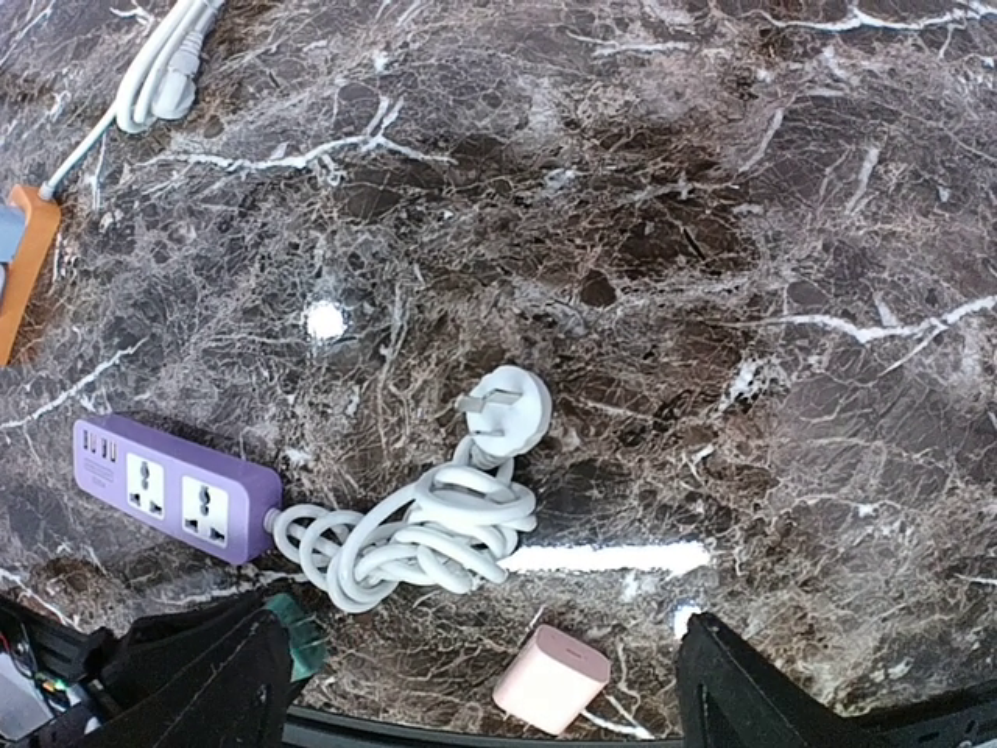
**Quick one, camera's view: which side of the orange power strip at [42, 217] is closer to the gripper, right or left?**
right

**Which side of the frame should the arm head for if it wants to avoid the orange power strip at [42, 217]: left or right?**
right

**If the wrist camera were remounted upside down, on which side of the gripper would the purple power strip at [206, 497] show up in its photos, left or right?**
right

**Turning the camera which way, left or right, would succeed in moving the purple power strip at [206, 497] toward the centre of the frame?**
left

